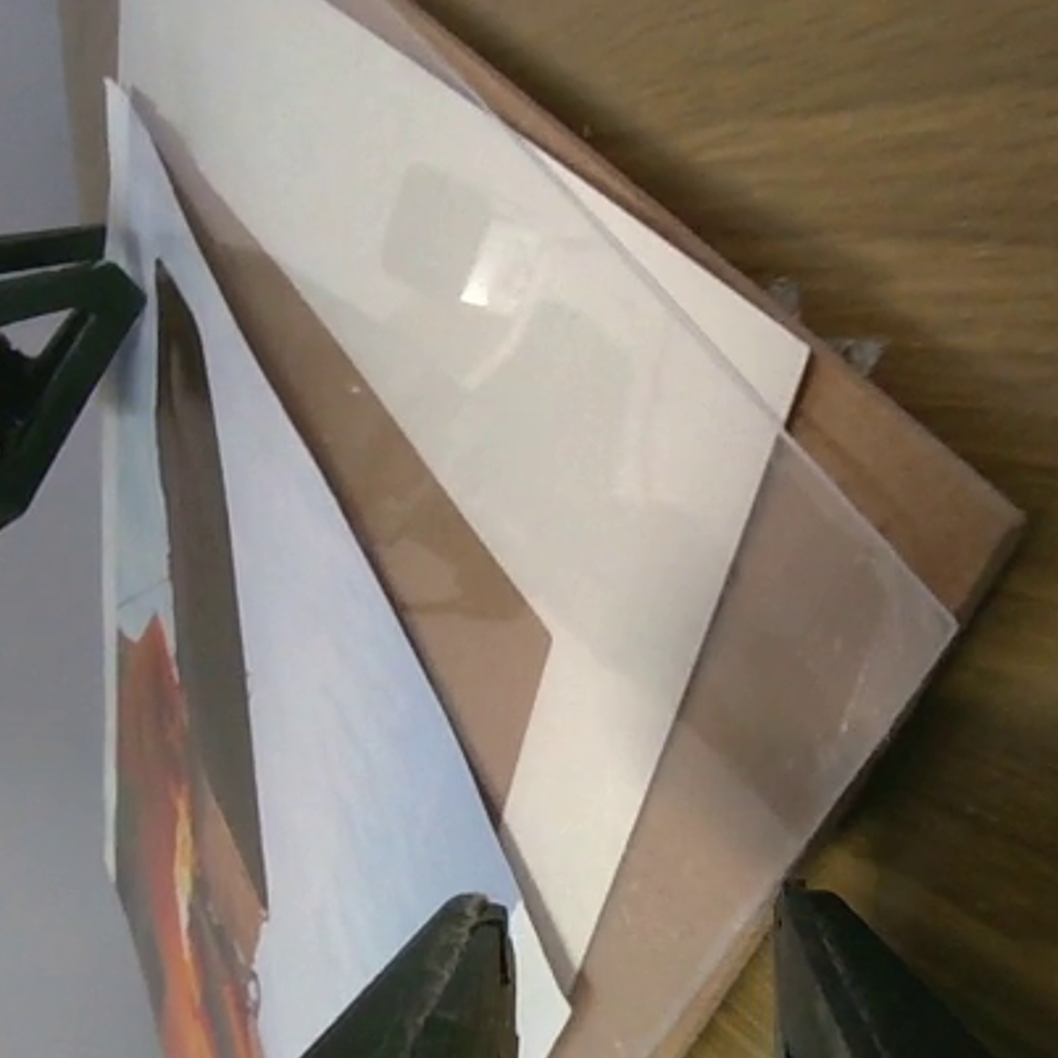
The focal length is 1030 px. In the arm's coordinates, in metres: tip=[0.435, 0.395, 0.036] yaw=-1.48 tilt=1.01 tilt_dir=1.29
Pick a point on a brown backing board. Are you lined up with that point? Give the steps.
Brown backing board: pixel (927, 490)
Where the gripper would land if lowered vertically: (773, 910)
Gap right in the image ~ 0.019 m
Gap up in the image ~ 0.042 m
Image right, in the arm's axes = (cos(yaw), sin(yaw)) = (cos(-1.48), sin(-1.48)) = (0.091, -0.996)
Image up, in the arm's axes = (-sin(yaw), cos(yaw)) = (0.996, 0.091)
Move = gap right * image right + gap up * image up = 0.019 * (0.091, -0.996) + 0.042 * (0.996, 0.091) = (0.044, -0.015) m
Goal = tip + move = (0.435, 0.395) + (0.044, -0.015) = (0.479, 0.380) m
Distance to move = sqrt(0.044**2 + (-0.015)**2) = 0.046 m
Lined up (within 0.02 m)? 0.046 >= 0.02, so no
